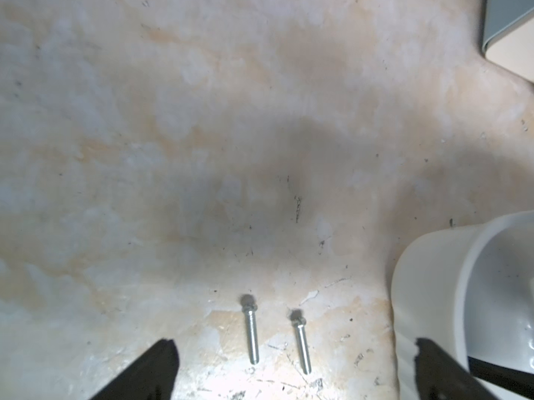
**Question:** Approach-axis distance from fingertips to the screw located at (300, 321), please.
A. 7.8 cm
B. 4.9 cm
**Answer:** B

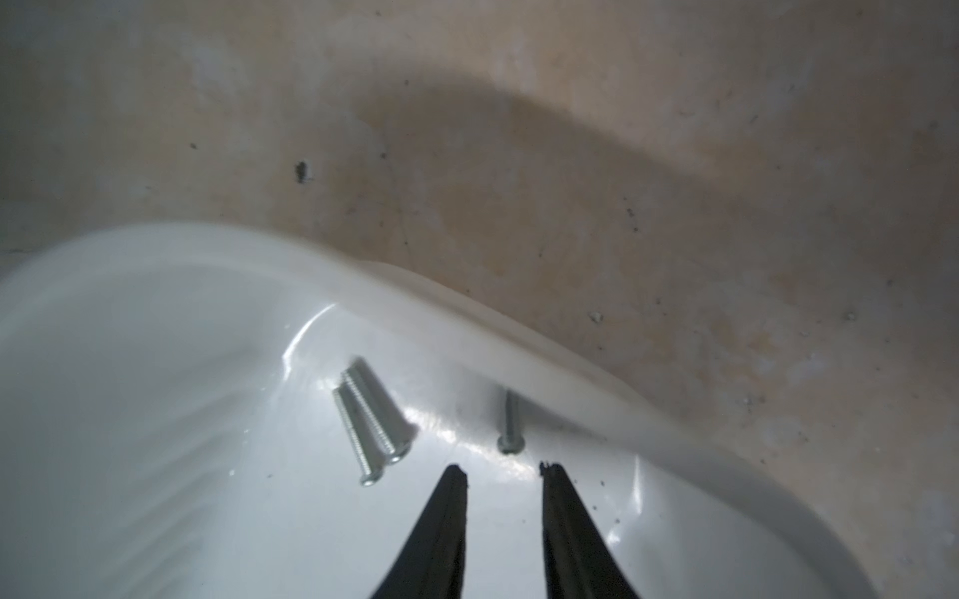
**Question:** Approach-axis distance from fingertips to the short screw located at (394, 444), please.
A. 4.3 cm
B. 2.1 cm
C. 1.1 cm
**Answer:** B

